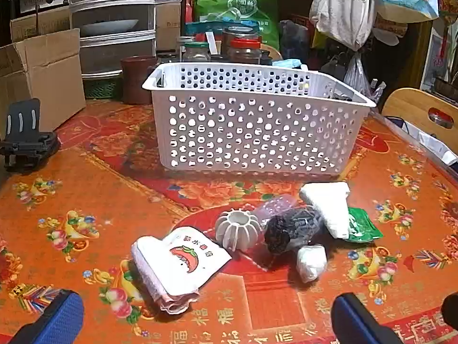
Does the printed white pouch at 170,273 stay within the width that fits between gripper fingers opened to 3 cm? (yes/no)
no
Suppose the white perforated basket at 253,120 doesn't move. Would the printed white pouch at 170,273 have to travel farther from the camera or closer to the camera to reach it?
farther
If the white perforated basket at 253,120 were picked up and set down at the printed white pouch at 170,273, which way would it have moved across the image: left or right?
left
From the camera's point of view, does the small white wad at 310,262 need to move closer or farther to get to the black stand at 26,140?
farther
